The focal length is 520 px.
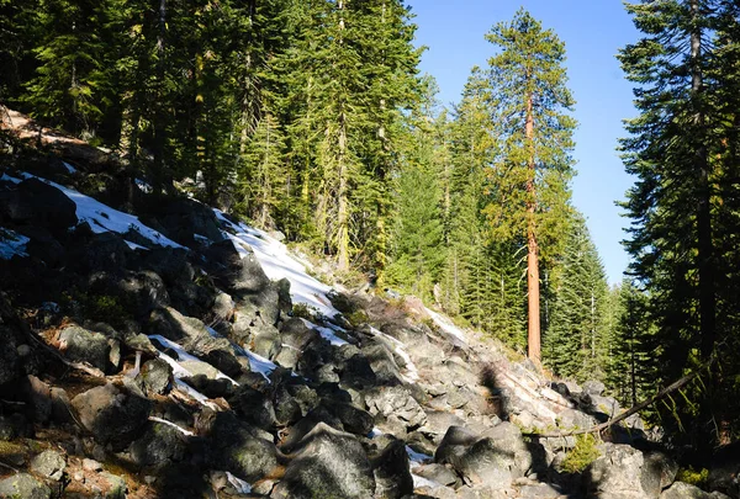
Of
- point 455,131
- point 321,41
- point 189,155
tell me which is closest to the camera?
point 189,155

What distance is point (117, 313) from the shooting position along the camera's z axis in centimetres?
945

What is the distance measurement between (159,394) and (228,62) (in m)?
26.8

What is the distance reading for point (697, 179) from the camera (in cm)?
1702

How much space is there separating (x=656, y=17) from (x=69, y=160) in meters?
21.9

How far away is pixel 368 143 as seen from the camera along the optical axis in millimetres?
28266

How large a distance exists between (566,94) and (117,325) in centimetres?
2543

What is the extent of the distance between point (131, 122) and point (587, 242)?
192ft

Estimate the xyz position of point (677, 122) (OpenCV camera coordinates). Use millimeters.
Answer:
(10595, -4374, 17844)

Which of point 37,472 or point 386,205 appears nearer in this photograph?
point 37,472

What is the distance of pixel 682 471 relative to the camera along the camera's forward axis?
38.4 feet

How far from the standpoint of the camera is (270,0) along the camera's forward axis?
3400 centimetres

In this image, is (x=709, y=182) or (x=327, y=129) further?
(x=327, y=129)

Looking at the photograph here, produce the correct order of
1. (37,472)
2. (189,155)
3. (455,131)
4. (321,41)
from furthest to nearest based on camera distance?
1. (455,131)
2. (321,41)
3. (189,155)
4. (37,472)

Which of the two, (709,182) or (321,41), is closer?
(709,182)

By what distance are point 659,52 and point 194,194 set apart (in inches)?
836

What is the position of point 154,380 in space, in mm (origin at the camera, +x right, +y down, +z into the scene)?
(-3475, 2111, 8367)

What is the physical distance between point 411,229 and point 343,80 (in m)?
23.4

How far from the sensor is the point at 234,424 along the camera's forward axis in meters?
8.28

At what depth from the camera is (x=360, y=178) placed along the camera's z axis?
25.6m

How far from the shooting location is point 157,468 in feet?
22.5

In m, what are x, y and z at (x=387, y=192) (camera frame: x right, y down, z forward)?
(0.96, -3.05, 27.91)

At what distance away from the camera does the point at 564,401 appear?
74.1ft
